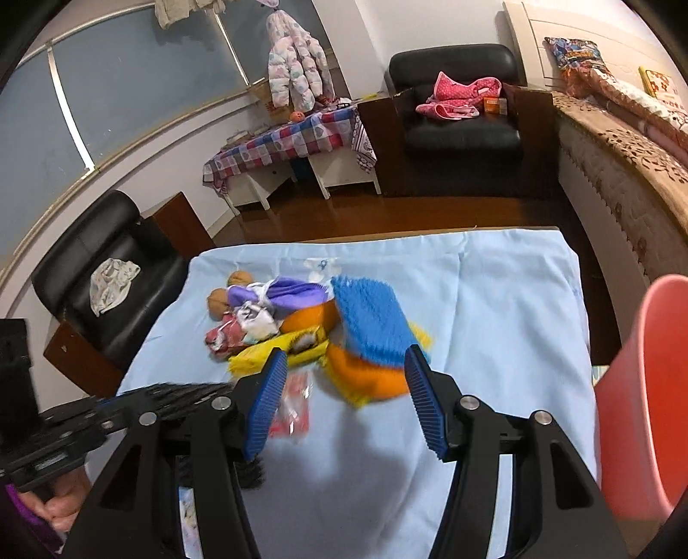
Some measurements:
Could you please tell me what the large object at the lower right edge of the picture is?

A pink plastic bin or bucket

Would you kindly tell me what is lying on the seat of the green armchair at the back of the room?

The armchair at the back is actually black, and a pinkish-red cloth is lying on it.

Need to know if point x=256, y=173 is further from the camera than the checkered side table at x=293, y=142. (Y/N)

Y

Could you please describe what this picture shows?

A gripper with two jaws reaches over a cloth-covered table holding a pile of colorful small items, in a room with a bed, armchairs and a window.

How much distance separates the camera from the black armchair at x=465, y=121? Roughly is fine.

98 centimetres

